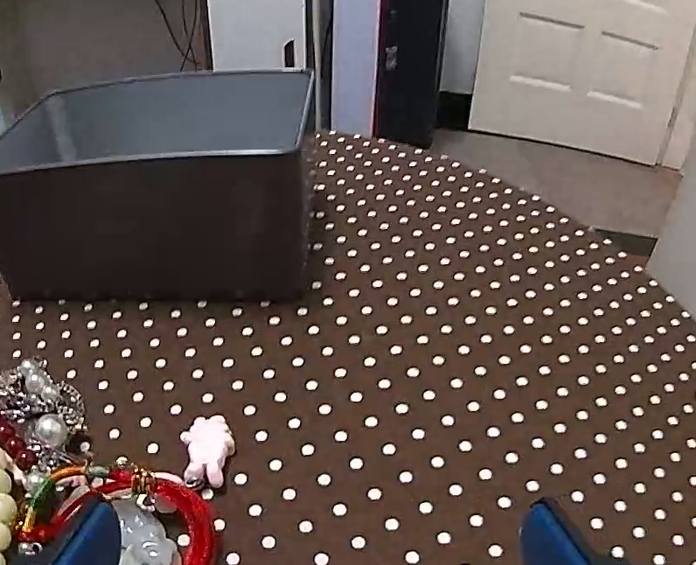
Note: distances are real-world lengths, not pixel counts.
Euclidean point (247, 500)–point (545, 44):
205.3 cm
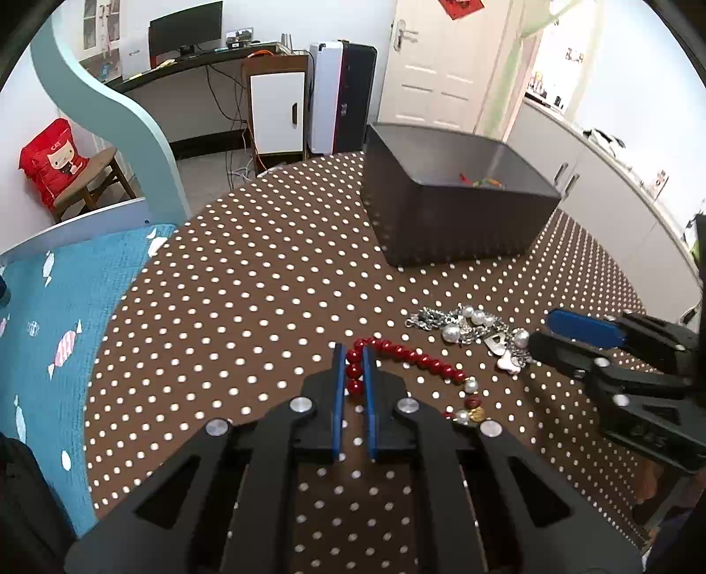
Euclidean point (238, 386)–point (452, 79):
224.2 cm
